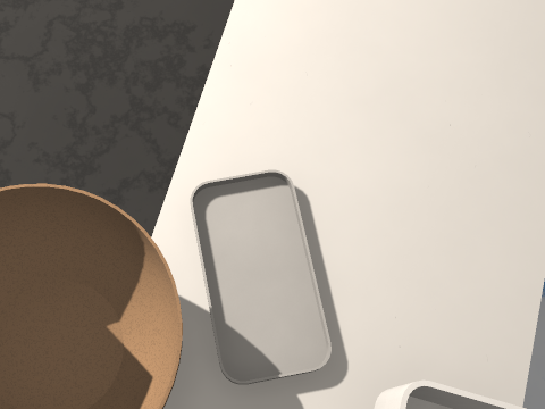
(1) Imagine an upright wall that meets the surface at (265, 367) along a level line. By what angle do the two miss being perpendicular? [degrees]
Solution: 0 degrees
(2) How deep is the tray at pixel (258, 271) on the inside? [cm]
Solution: 0.9 cm
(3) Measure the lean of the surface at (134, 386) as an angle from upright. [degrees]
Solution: 45 degrees
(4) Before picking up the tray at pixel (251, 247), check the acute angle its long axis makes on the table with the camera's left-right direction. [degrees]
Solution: 78 degrees
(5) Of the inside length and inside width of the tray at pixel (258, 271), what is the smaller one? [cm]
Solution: 6.9 cm
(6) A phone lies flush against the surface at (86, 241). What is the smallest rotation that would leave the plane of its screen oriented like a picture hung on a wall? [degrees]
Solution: 38 degrees
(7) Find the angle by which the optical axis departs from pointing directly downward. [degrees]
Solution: 19 degrees
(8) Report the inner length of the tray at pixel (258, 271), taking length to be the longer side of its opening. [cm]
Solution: 13.4 cm
